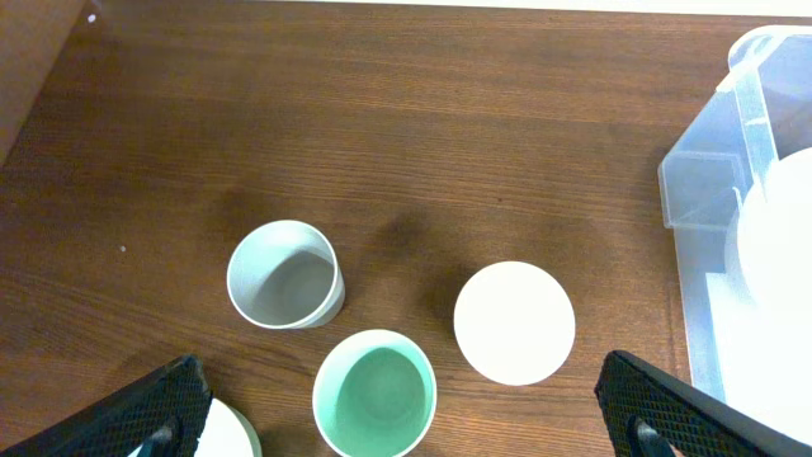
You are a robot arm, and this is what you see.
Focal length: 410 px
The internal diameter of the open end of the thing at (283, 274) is 73 mm.
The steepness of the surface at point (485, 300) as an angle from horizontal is 1 deg.
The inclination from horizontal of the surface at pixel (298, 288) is 8 deg.
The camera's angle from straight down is 21 deg.
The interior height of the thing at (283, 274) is 84 mm.
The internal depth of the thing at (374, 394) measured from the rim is 80 mm.
